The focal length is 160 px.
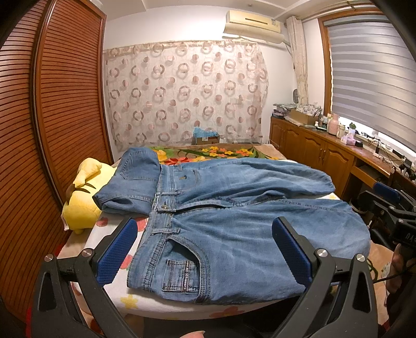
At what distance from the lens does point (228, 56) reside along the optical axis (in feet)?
5.32

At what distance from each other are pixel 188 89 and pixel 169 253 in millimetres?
1962

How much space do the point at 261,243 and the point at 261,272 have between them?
2.56 inches

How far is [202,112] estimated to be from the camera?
196.2 cm

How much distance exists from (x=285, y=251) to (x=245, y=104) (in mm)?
2141

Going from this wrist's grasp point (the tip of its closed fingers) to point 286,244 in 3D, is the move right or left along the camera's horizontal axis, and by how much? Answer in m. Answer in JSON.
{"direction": "right", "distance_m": 0.050}

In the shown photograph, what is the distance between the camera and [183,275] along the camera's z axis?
19.4cm

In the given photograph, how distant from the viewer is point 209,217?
30.2cm

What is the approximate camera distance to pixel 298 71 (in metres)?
1.53

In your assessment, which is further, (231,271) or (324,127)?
(324,127)

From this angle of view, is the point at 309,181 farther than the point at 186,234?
Yes

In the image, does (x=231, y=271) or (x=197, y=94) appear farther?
(x=197, y=94)

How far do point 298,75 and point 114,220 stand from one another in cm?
238.7

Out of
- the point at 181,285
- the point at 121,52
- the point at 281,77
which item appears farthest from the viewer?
the point at 281,77

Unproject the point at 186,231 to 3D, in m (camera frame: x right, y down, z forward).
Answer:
(-0.030, 0.096, 0.259)

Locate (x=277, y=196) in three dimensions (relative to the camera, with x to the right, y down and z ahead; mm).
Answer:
(168, 50, 342)

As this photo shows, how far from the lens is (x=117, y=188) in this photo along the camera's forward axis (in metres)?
0.33

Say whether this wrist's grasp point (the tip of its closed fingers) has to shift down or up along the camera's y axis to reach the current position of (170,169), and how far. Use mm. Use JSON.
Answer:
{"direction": "up", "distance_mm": 49}

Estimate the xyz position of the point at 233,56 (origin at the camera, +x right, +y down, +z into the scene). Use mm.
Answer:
(383, -1511, 1627)

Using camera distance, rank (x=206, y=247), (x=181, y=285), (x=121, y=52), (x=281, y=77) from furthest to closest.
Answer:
1. (x=281, y=77)
2. (x=121, y=52)
3. (x=206, y=247)
4. (x=181, y=285)

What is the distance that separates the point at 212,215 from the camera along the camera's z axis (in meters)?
0.30

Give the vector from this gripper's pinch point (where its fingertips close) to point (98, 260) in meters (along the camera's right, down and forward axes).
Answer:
(-0.052, 0.008, -0.073)

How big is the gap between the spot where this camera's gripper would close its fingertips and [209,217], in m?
0.18

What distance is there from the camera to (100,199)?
287 mm

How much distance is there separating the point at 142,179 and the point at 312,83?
7.321 ft

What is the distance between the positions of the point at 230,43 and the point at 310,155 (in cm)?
166.9

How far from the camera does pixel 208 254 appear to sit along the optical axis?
0.21 metres
